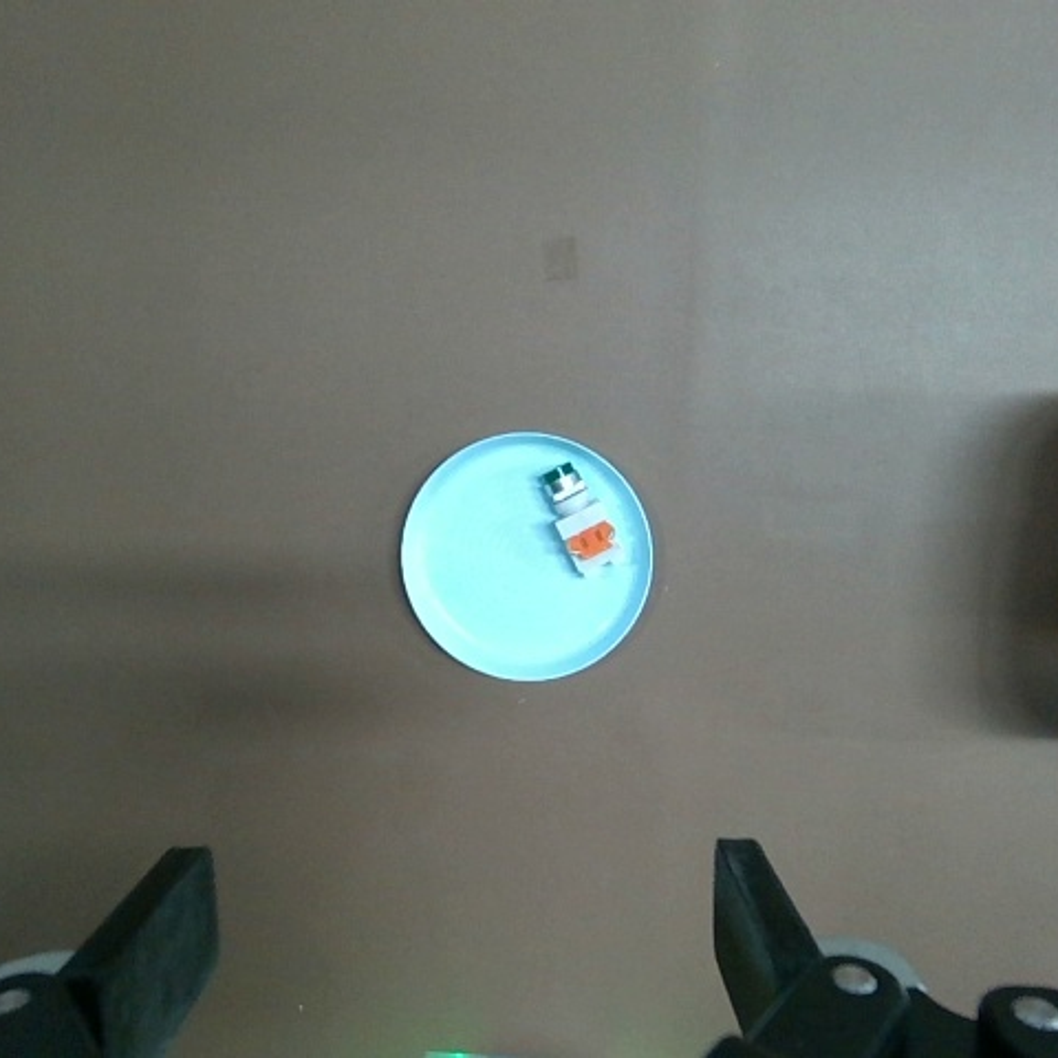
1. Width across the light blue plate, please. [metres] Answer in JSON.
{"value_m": 0.183}
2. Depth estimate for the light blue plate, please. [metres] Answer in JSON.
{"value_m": 0.638}
